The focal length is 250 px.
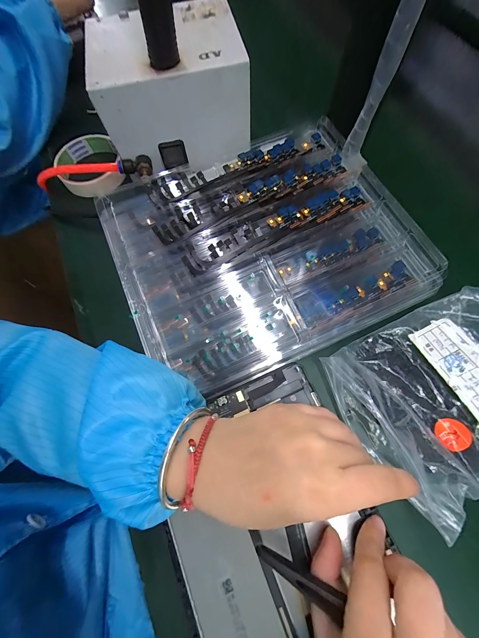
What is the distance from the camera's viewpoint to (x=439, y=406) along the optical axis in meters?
0.211

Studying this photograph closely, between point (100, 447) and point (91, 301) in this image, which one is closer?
point (100, 447)

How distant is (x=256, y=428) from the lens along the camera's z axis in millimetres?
164

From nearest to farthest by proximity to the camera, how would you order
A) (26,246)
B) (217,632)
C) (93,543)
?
1. (217,632)
2. (93,543)
3. (26,246)

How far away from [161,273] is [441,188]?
80.7cm

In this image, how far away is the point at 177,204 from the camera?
257 millimetres

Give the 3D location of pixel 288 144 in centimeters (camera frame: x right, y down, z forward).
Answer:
(5.2, -18.5, 27.0)

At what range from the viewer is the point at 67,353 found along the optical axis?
197mm

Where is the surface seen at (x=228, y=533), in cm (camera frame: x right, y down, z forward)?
(-0.8, 16.1, 19.0)

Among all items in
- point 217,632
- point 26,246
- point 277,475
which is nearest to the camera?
point 277,475

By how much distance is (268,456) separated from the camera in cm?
15.0

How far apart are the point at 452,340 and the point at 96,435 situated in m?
0.280

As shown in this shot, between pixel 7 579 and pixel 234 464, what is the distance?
0.616 ft

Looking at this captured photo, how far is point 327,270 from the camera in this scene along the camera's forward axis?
0.242 meters

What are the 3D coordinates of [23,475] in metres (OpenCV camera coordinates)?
(-0.201, 0.147, 0.237)

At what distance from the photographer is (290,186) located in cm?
25.6

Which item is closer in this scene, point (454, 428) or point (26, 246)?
point (454, 428)

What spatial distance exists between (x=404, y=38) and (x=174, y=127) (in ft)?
0.776

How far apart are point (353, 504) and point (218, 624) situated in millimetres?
132

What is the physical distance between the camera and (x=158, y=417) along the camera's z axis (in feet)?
0.543

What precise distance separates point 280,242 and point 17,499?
1.061 ft

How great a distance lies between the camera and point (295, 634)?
16.7 cm

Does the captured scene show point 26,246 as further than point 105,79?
Yes
